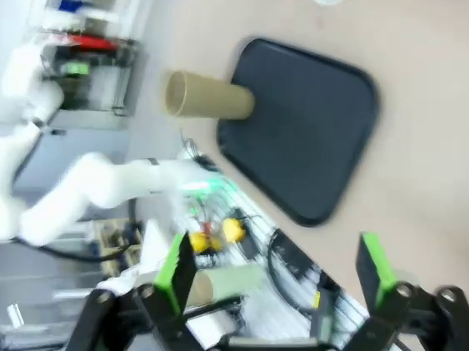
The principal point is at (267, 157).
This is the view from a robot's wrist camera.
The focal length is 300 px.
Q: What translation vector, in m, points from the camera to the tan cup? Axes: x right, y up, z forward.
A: -0.104, 0.118, 0.501
